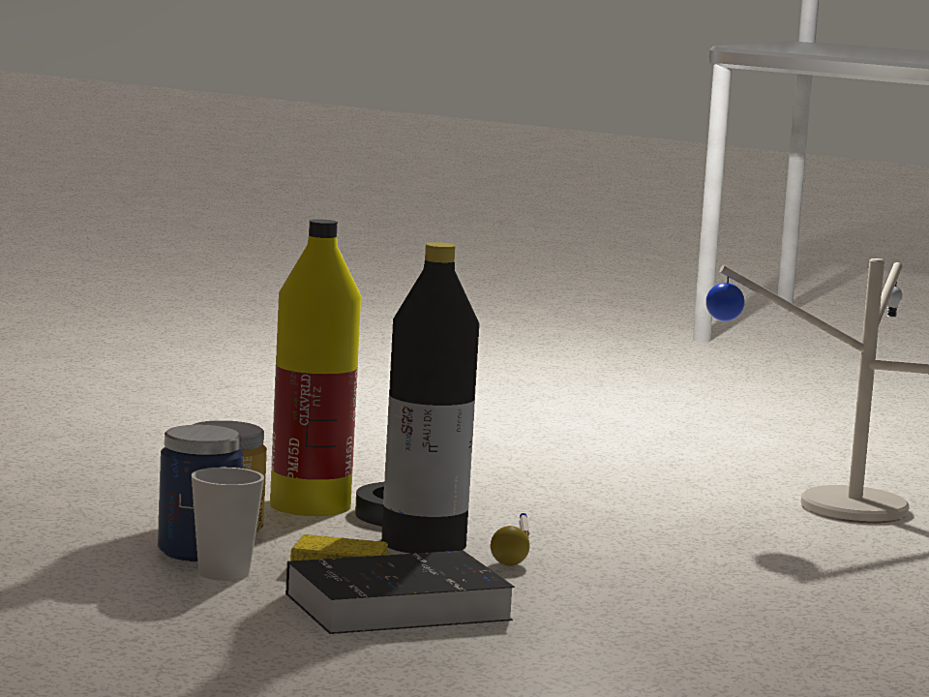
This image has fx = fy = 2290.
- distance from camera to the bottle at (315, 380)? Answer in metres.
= 2.41
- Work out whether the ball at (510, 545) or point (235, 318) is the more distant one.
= point (235, 318)
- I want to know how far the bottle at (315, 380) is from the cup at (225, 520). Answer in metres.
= 0.28
